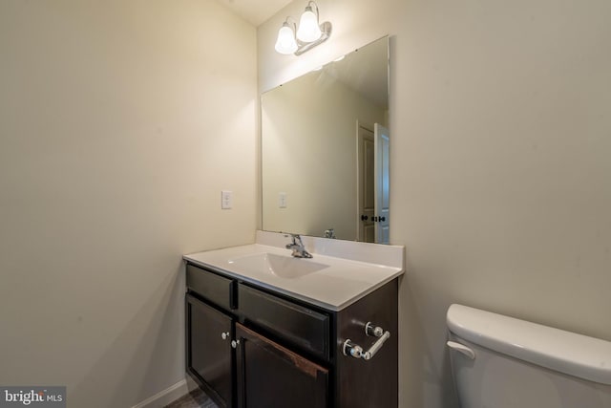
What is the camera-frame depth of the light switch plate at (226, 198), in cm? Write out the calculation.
Opposite edges: (226, 190), (226, 209)
Real span parallel to the image plane: about 12.4 cm
Apparent span = 209 - 190 = 19 px
Focal length: about 250 px
Depth = focal length * real span / apparent span = 250 * 12.4 / 19 = 163.2 cm
